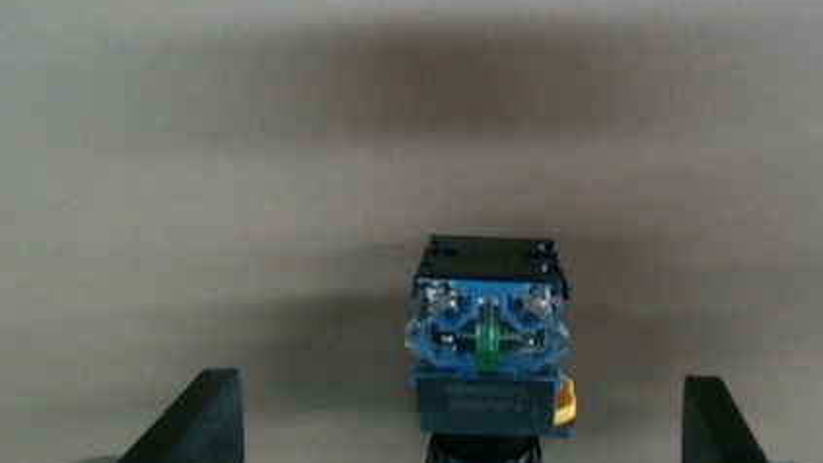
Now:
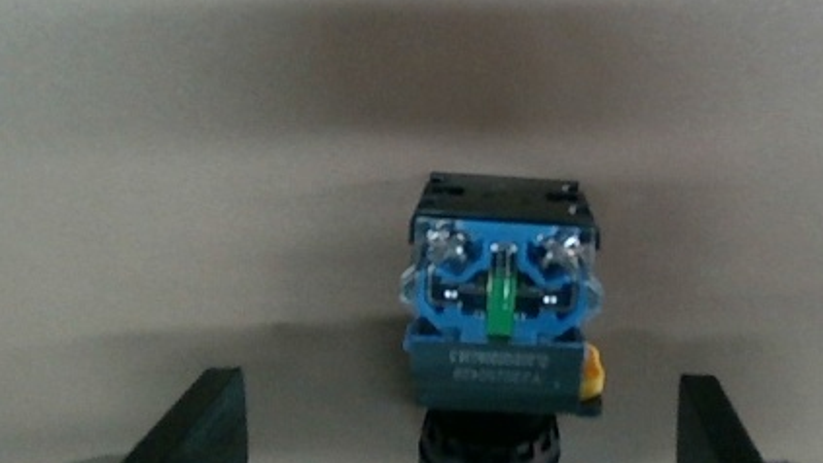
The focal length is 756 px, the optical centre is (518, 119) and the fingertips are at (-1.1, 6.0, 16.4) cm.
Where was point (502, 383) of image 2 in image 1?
[491, 412]
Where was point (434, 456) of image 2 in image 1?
out of view
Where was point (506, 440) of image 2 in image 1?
[496, 458]
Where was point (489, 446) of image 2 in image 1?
out of view
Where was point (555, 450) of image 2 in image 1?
out of view
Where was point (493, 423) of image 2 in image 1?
[484, 444]
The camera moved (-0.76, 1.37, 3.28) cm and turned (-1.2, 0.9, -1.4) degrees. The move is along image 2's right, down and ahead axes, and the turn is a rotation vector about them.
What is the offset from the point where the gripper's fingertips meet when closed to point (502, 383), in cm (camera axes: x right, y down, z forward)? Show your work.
In image 1: (491, 412)
Lens distortion: small
With the camera's turn undone = (491, 412) rotated by (1.2, -0.9, 1.4) degrees = (472, 393)
Parallax in x = 472 - 502 = -30 px
Pixels from centre = 472 - 518 = -46 px
Depth = (focal length · move right - pixels from centre · move ahead) / parallax = (756 · (-0.76) - (-46) · 3.28) / (-30) = (-574.56 - (-150.88)) / (-30) = -423.68 / (-30) = 14.1 cm
Right of the camera = (x - centre x) · depth / focal length = (502 - 518) · 14.1 / 756 = -0.3 cm
Down from the camera = (y - centre y) · depth / focal length = (383 - 119) · 14.1 / 756 = 4.9 cm
From the fingertips = (right, down, depth) - fingertips = (-0.3, 4.9, 14.1) - (-1.1, 6.0, 16.4) = (0.8, -1.1, -2.3) cm
Would closing now pinch that exact spot? maybe
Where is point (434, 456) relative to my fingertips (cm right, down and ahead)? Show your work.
In image 1: out of view, so can't triangulate
Depth ≈ 14.8 cm
Right of the camera = (x - centre x) · depth / focal length = (434 - 518) · 14.8 / 756 = -1.6 cm
Down from the camera = (y - centre y) · depth / focal length = (456 - 119) · 14.8 / 756 = 6.6 cm
From the fingertips = (right, down, depth) - fingertips = (-1.6, 6.6, 14.8) - (-1.1, 6.0, 16.4) = (-0.5, 0.6, -1.6) cm
Would closing now pinch that exact spot? yes
